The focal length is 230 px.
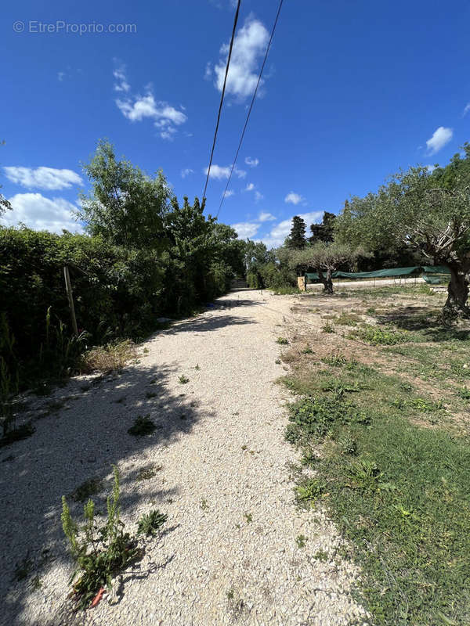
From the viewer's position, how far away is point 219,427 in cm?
311

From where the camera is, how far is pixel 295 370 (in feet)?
15.6

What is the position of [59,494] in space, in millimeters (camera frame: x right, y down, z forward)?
(-1624, 1682, 2168)

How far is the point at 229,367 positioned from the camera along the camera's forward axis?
16.6 ft

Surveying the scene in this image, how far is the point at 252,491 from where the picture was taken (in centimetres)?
216

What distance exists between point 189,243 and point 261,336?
27.3ft

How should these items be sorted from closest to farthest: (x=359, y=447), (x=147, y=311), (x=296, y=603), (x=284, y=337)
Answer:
(x=296, y=603), (x=359, y=447), (x=284, y=337), (x=147, y=311)

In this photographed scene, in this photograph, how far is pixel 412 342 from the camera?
6.19 metres

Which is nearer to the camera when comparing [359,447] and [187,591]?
[187,591]

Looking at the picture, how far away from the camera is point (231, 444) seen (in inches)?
109

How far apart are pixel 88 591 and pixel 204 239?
45.7 feet

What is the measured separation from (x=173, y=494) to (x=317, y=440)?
1.67 meters

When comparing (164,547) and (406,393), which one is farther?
(406,393)

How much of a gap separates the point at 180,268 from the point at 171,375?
901 centimetres

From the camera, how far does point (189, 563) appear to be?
1610 mm

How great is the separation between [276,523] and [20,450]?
9.76 ft

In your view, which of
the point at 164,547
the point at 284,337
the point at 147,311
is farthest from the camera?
the point at 147,311

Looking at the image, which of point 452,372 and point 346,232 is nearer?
point 452,372

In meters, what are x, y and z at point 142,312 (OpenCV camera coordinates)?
(-3.39, -0.01, 8.55)

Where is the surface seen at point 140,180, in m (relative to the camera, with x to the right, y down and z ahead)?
(-3.91, -5.49, 9.67)

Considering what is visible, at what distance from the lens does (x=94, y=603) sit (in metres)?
1.40

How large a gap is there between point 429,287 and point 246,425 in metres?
20.8

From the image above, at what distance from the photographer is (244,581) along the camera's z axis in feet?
4.98
